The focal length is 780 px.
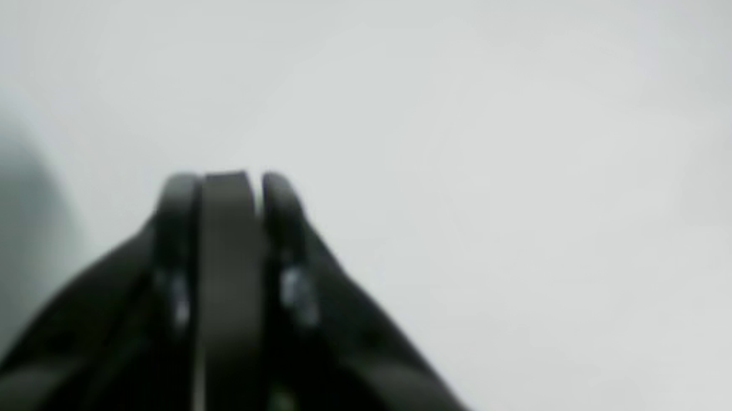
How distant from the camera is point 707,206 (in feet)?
0.588

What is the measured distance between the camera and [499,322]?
175 mm

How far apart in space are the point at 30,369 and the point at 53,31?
0.132 m

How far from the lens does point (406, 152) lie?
179mm

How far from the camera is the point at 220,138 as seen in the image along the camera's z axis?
0.585 ft

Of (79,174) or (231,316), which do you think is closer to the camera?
(231,316)

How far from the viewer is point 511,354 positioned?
0.572 ft

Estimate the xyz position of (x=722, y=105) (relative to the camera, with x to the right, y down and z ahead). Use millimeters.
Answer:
(74, -21, 183)

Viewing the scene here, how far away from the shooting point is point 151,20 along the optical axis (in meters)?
0.182

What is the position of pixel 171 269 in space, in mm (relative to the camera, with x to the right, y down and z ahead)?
(-23, 7, 88)

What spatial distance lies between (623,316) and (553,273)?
1.6 centimetres

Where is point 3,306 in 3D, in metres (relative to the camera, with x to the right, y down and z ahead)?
(-0.087, 0.024, 0.173)

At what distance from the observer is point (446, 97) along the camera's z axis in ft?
0.593

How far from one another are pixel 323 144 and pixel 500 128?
1.52 inches

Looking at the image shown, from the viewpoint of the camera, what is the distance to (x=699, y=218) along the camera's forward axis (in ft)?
0.586

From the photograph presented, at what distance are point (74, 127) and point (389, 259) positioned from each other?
0.081 meters

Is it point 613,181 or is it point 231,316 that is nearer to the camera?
point 231,316

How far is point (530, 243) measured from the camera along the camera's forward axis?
177 mm

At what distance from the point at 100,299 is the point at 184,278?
0.010 metres

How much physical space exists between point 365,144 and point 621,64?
0.058 m
